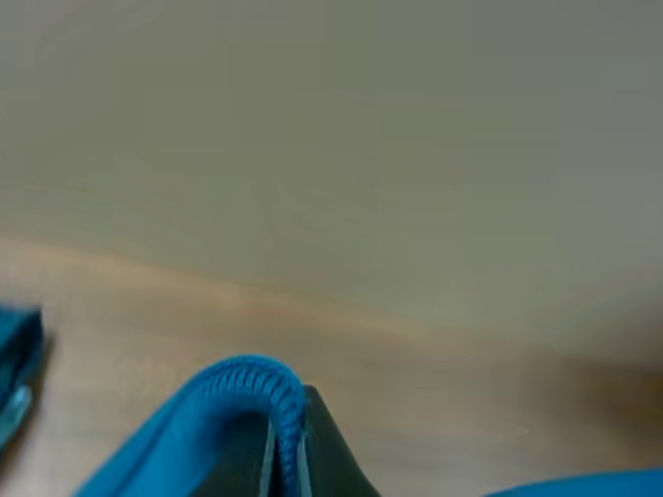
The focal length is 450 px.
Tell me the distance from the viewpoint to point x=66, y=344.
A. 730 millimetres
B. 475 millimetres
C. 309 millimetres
B
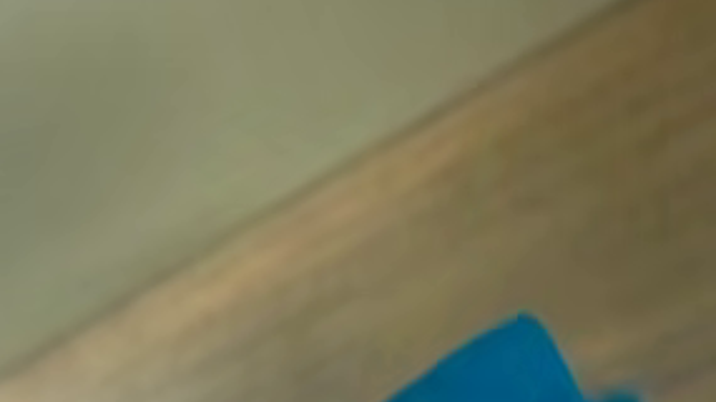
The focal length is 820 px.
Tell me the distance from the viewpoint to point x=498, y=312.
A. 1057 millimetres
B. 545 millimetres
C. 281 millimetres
C
